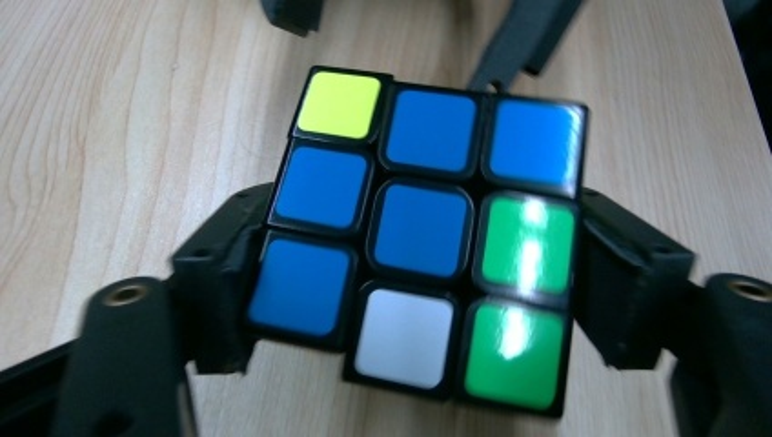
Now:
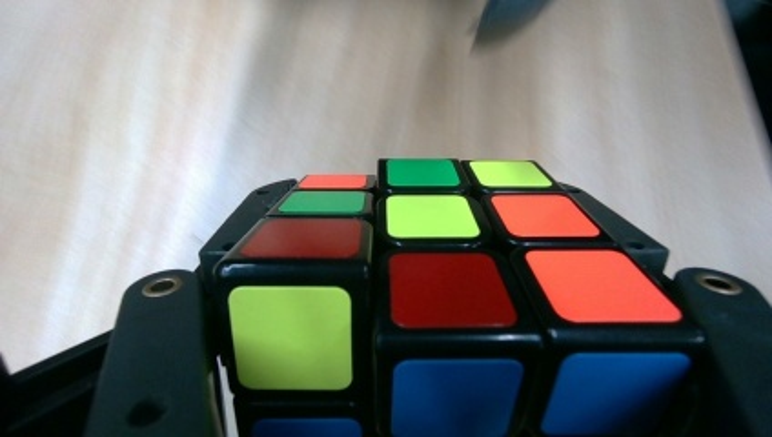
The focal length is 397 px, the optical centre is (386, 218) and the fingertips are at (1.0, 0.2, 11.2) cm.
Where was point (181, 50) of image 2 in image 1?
[180, 73]
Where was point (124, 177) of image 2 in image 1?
[124, 205]
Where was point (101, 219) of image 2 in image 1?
[101, 248]
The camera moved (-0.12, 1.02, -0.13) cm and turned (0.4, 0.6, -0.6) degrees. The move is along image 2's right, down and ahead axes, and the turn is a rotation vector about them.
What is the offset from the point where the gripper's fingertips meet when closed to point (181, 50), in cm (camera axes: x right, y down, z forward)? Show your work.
Same point in image 1: (180, 73)
Lens distortion: small
With the camera's turn undone = (180, 73) rotated by (-0.4, -0.6, 0.6) degrees = (177, 73)
Parallax in y = 73 − 50 = 23 px
Pixels from centre = 73 − 218 = -145 px
Depth = (focal length × move down − pixels from centre × move ahead) / parallax = (397 × 1.02 − (-145) × (-0.13)) / 23 = (404.94 − 18.85) / 23 = 386.09 / 23 = 16.8 cm
Right of the camera ≈ -8.8 cm
Down from the camera ≈ -7.2 cm
Offset = (right, down, depth) − fingertips = (-8.8, -7.2, 16.8) − (1.0, 0.2, 11.2) = (-9.8, -7.4, 5.6) cm
Is that point where the fingertips would close? no
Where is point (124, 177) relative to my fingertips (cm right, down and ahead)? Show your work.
Same point in image 1: (124, 205)
Lens distortion: small
With the camera's turn undone = (124, 205) rotated by (-0.4, -0.6, 0.6) degrees = (118, 205)
Parallax in y = 205 − 177 = 28 px
Pixels from centre = 205 − 218 = -13 px
Depth = (focal length × move down − pixels from centre × move ahead) / parallax = (397 × 1.02 − (-13) × (-0.13)) / 28 = (404.94 − 1.69) / 28 = 403.25 / 28 = 14.4 cm
Right of the camera = (x − centre x) × depth / focal length = (124 − 386) × 14.4 / 397 = -9.5 cm
Down from the camera = (y − centre y) × depth / focal length = (177 − 218) × 14.4 / 397 = -1.5 cm
Offset = (right, down, depth) − fingertips = (-9.5, -1.5, 14.4) − (1.0, 0.2, 11.2) = (-10.5, -1.7, 3.2) cm
Is that point where the fingertips would close? no
